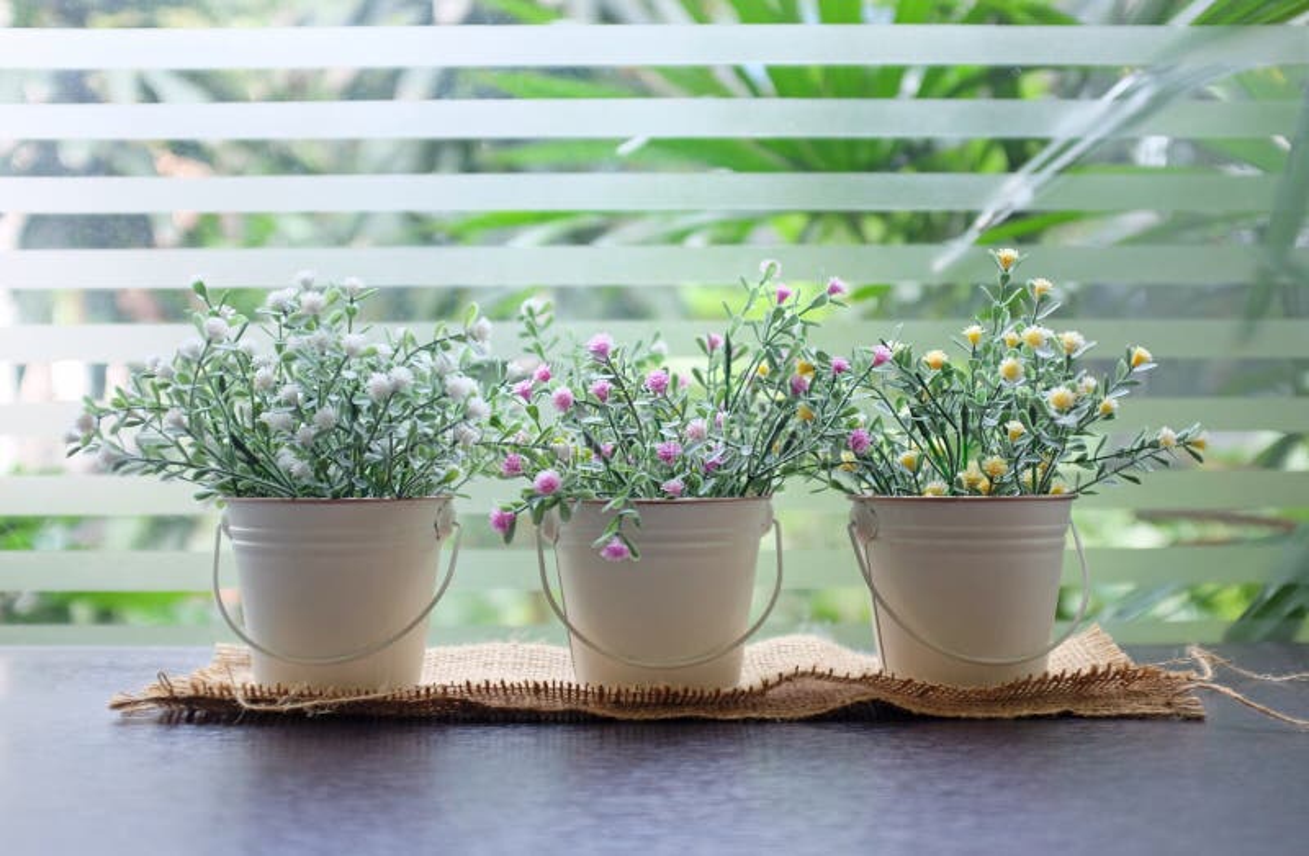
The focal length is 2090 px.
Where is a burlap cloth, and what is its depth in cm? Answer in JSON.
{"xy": [756, 693], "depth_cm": 96.3}
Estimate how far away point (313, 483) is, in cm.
95.5
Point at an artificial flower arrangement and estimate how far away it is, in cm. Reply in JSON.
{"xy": [301, 403], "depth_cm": 94.8}
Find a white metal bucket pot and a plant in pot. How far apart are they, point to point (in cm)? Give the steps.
White metal bucket pot: at (337, 586), depth ~ 93.7 cm
Plant in pot: at (984, 482), depth ~ 97.1 cm
Gap across the image ~ 29.9 cm
Depth gap = 97.1 - 93.7 = 3.4 cm
Distance = sqrt(gap across the image**2 + depth gap**2) = sqrt(29.9**2 + 3.4**2) = 30.1 cm
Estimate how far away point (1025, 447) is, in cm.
96.2
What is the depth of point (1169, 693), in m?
0.972
